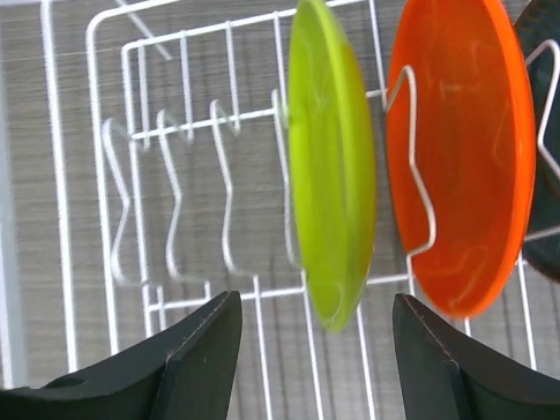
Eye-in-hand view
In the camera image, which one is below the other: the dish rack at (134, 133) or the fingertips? The fingertips.
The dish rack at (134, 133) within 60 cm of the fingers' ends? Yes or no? Yes.
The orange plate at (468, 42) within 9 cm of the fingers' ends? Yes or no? No.
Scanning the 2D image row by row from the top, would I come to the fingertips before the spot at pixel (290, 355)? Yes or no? Yes.
